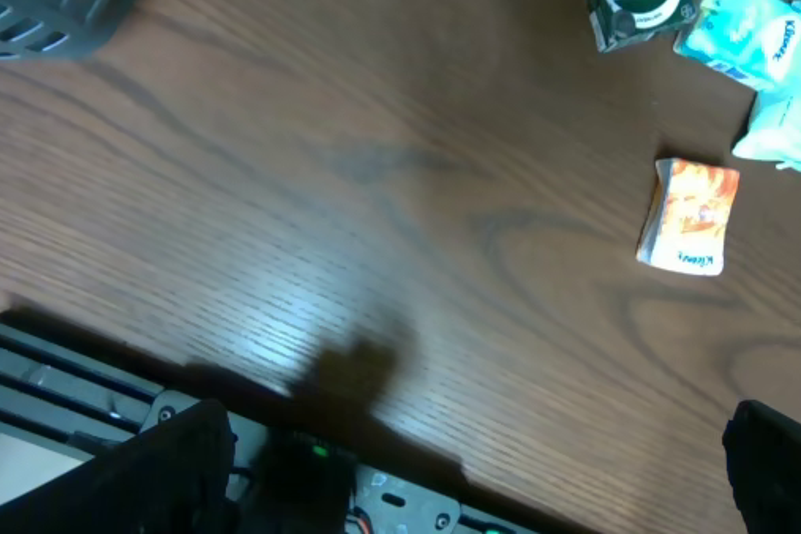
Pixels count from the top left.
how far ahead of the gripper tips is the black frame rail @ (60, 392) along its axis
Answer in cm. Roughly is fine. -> 16 centimetres
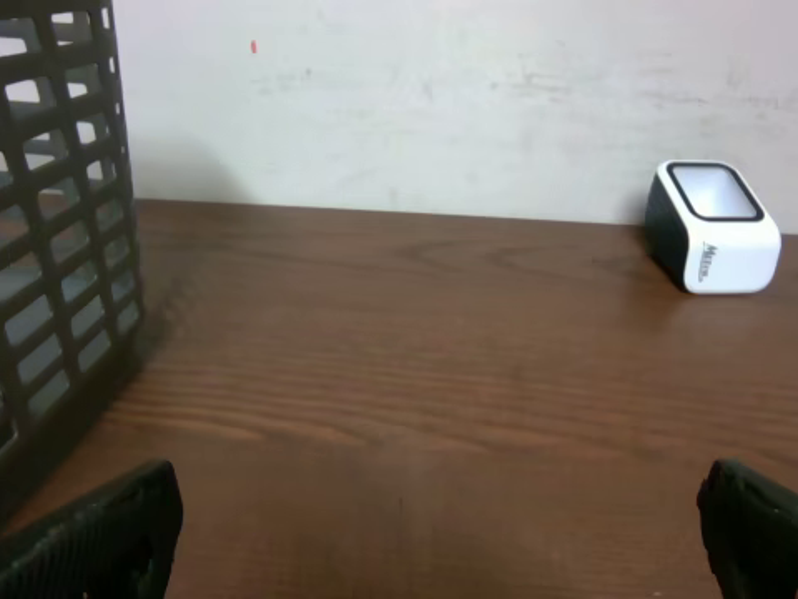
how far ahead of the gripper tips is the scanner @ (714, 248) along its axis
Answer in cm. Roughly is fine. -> 36 centimetres
